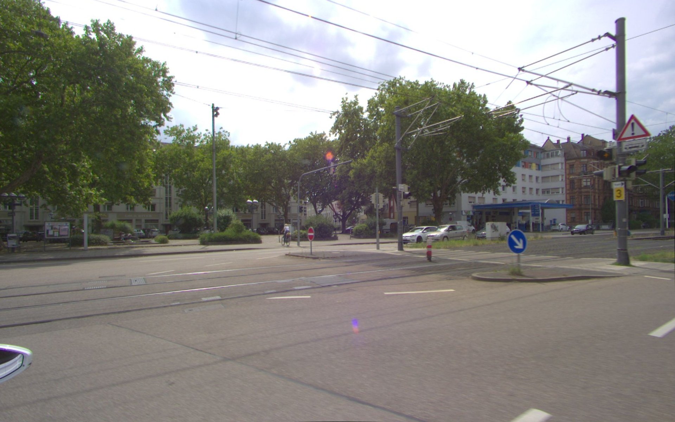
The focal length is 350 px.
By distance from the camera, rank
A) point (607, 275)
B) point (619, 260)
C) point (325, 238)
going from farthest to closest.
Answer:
point (325, 238)
point (619, 260)
point (607, 275)

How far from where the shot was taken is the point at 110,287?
8.20 meters

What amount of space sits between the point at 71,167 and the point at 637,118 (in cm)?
3761

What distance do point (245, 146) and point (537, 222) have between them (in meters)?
56.6

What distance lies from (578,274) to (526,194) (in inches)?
3097

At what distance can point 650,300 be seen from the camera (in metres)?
6.50

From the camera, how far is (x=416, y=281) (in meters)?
8.59

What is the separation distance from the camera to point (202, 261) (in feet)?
49.7

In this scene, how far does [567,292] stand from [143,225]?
3104 inches

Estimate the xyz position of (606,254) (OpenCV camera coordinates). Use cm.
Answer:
(1221, 160, 1570)

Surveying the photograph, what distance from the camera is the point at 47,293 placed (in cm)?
749

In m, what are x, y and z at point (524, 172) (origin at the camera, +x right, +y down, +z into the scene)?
(42.05, -9.67, 78.07)

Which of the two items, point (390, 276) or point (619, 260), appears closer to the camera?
point (390, 276)

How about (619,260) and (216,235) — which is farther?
(216,235)

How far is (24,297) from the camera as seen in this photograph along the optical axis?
7.13m

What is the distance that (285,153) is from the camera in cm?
6210

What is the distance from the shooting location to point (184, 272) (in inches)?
428

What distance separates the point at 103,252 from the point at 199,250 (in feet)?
18.4

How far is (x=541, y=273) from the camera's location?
948 centimetres

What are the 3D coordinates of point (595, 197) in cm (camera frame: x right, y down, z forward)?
(5859, -441, 7852)

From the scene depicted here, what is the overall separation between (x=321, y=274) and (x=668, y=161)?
289 ft

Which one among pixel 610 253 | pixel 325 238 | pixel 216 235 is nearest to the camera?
pixel 610 253
